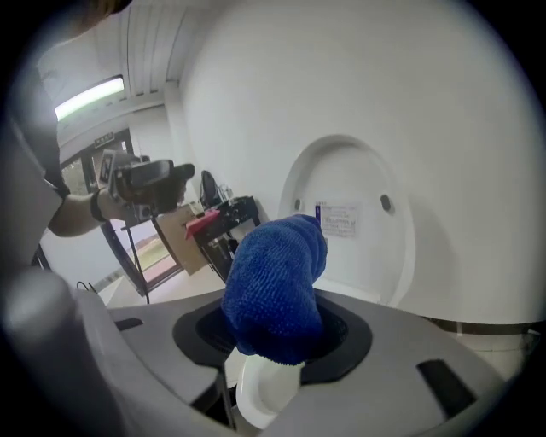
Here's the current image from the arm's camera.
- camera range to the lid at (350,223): 36 cm.
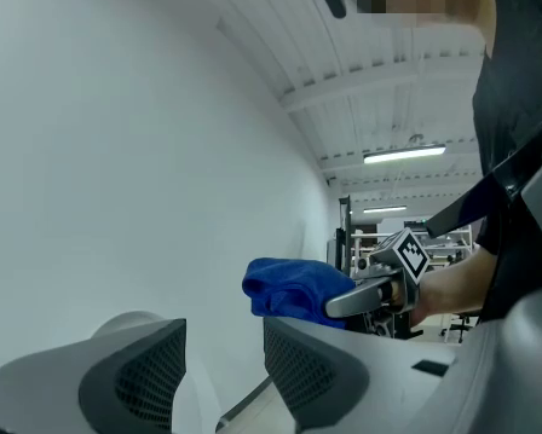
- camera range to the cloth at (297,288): 20 cm.
